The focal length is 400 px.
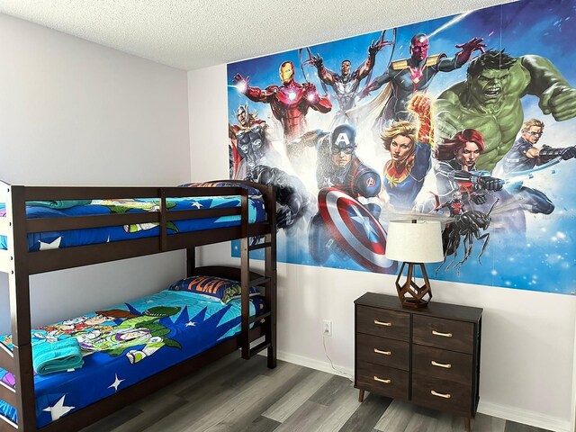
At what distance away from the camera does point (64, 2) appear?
2355 millimetres

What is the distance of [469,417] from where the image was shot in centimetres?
236

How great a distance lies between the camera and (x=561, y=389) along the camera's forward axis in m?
2.41

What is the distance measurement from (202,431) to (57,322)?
130 centimetres

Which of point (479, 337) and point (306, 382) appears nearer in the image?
point (479, 337)

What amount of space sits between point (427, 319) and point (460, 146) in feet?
3.69

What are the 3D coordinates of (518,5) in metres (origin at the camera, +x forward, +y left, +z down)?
(2.38, -1.36, -1.24)

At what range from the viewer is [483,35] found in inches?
98.3

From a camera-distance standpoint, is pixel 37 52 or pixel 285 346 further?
pixel 285 346

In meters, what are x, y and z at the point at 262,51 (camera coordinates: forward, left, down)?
(3.27, 0.21, -1.33)

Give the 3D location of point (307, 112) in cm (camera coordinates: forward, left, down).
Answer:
(319, -15, -81)

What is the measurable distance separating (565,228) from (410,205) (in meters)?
0.90

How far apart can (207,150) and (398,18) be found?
199 cm

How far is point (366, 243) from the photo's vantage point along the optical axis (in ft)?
9.82

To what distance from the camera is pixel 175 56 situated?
132 inches

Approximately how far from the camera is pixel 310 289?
3.29 m

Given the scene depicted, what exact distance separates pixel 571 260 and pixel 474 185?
2.24 ft

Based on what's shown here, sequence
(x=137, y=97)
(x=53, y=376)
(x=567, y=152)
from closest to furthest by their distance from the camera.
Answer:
(x=53, y=376), (x=567, y=152), (x=137, y=97)

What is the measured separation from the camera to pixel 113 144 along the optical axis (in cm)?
321

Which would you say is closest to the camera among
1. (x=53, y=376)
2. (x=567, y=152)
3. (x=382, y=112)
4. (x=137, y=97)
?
(x=53, y=376)

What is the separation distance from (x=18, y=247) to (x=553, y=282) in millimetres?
2810

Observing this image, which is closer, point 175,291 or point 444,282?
point 444,282

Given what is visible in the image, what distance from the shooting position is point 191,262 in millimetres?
3834
